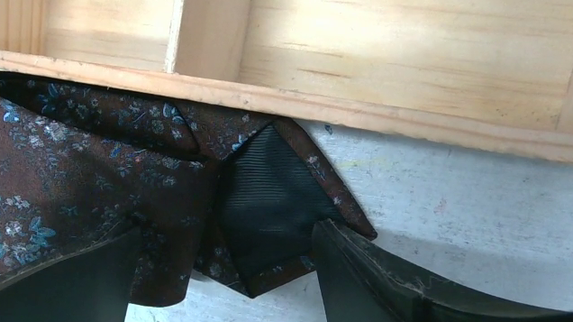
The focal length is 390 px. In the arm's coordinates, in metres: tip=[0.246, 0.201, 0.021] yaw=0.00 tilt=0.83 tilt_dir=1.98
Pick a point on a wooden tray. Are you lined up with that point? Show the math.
Wooden tray: pixel (455, 52)
Spot straight below the gripper: (237, 219)
Gap right in the image ≈ 0.075 m
Gap up in the image ≈ 0.062 m
Image right, in the arm's axes = (cos(yaw), sin(yaw)) = (cos(0.00), sin(0.00)) = (1.000, 0.000)
Image up, in the arm's axes = (-sin(yaw), cos(yaw)) = (0.000, 1.000)
Move = gap right × image right + gap up × image up = 0.075 × (1.000, 0.000) + 0.062 × (0.000, 1.000) = (0.075, 0.062) m
Goal = tip + move = (0.246, 0.201) + (0.075, 0.062) = (0.321, 0.263) m
Distance to move = √(0.075² + 0.062²) = 0.097 m
Lined up (within 0.02 m)? 0.097 ≥ 0.02, so no
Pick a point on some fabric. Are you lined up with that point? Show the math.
Fabric: pixel (84, 156)
Spot straight below the gripper: (237, 219)
Gap right in the image ≈ -0.040 m
Gap up in the image ≈ 0.027 m
Image right, in the arm's axes = (cos(yaw), sin(yaw)) = (cos(0.00), sin(0.00)) = (1.000, 0.000)
Image up, in the arm's axes = (-sin(yaw), cos(yaw)) = (0.000, 1.000)
Move = gap right × image right + gap up × image up = -0.040 × (1.000, 0.000) + 0.027 × (0.000, 1.000) = (-0.040, 0.027) m
Goal = tip + move = (0.246, 0.201) + (-0.040, 0.027) = (0.206, 0.228) m
Distance to move = √((-0.040)² + 0.027²) = 0.048 m
Lined up (within 0.02 m)? 0.048 ≥ 0.02, so no
